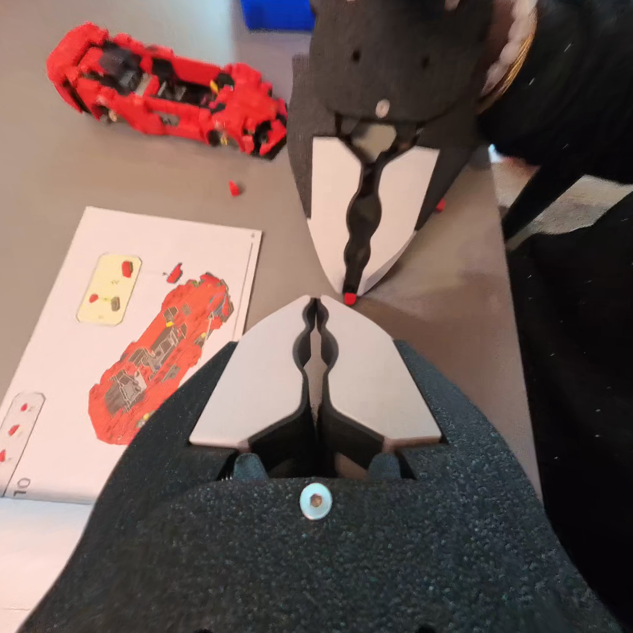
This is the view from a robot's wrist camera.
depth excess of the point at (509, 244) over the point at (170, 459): 84 centimetres
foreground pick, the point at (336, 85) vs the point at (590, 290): the point at (336, 85)
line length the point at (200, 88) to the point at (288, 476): 31 centimetres
